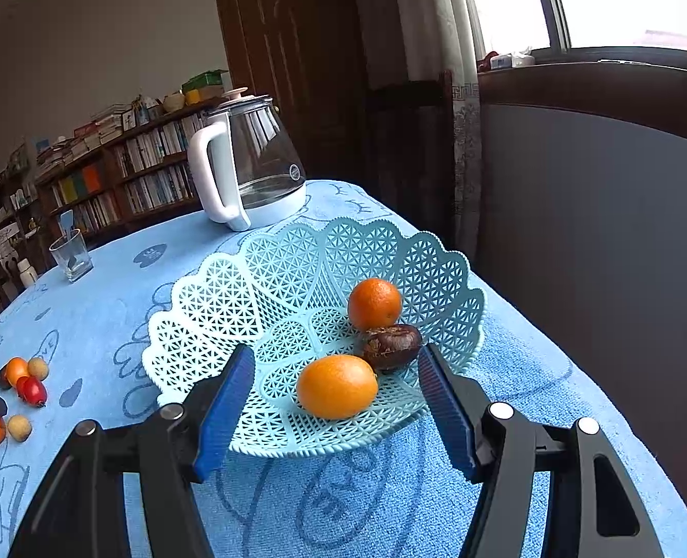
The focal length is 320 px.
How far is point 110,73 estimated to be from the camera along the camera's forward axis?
1282mm

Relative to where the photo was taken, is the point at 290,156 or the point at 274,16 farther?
the point at 274,16

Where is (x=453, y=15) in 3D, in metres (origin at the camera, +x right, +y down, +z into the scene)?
(0.362, -0.831, 0.693)

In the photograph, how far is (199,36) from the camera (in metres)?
1.324

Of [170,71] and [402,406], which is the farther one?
[170,71]

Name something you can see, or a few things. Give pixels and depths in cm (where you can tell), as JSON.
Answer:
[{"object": "basket", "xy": [244, 282], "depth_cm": 26.2}, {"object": "small tan fruit", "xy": [19, 427]}]

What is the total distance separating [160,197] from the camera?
5.472 feet

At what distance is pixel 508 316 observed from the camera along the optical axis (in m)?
0.216

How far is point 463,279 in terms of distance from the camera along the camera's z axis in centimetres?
19.3

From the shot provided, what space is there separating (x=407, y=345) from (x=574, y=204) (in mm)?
674

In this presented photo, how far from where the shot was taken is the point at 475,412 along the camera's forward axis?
74 millimetres

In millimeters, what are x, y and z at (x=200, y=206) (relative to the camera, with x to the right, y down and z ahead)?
(-870, -440, 1752)

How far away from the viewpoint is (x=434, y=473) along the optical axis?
0.130 metres

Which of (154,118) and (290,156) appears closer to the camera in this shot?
(290,156)

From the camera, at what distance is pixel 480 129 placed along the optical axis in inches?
34.88

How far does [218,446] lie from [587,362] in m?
0.833

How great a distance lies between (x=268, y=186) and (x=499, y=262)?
2.829ft

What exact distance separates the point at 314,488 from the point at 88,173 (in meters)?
2.331
